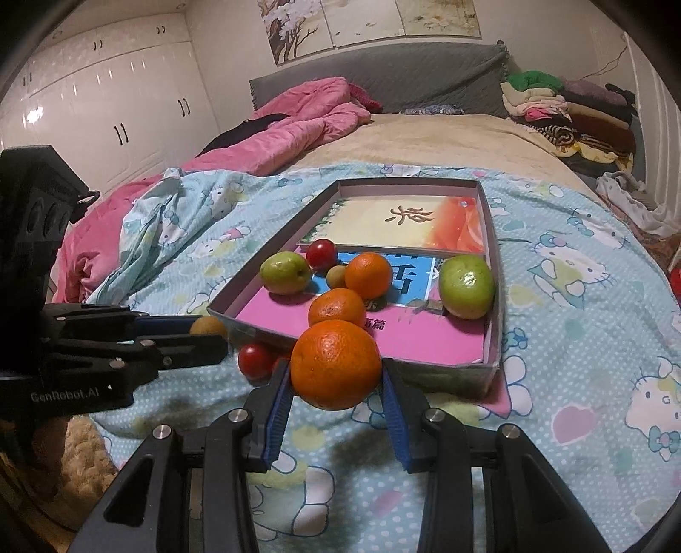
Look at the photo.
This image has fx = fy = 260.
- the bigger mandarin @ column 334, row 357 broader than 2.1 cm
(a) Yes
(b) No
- a
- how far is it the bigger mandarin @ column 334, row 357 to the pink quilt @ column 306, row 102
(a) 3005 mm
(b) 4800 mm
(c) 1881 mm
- c
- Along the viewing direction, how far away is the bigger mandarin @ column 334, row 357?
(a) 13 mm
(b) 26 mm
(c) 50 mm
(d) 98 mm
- d
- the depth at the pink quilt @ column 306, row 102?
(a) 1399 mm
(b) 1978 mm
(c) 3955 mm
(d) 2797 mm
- a
